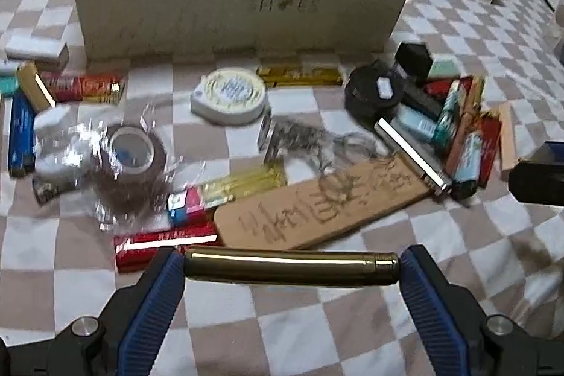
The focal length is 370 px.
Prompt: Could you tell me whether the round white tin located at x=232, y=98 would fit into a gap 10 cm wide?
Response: yes

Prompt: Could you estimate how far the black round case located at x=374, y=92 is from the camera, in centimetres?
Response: 29.7 cm

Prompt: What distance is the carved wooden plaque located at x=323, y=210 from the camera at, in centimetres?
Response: 23.5 cm

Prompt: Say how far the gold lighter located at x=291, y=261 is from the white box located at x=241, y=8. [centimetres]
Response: 24.9 cm

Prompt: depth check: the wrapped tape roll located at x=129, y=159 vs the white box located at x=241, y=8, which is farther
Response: the white box

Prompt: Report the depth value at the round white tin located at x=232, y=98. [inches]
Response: 11.0 in

